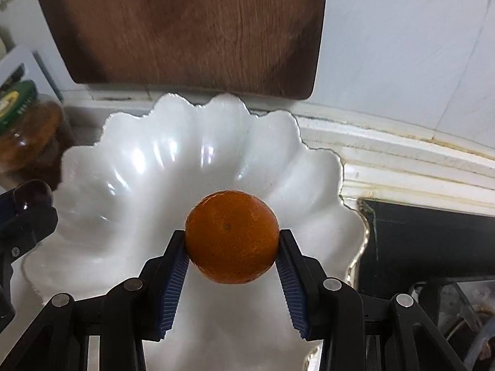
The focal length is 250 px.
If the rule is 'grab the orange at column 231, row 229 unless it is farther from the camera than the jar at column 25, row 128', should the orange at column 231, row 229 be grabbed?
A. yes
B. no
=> A
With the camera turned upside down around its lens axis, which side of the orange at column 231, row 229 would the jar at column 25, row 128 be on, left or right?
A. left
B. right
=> B
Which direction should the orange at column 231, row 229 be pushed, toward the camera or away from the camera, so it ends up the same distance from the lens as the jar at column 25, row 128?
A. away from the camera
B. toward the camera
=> A
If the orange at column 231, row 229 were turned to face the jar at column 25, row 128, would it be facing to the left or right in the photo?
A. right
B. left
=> B
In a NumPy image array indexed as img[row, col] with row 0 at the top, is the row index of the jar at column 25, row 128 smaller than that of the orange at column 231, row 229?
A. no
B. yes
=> B
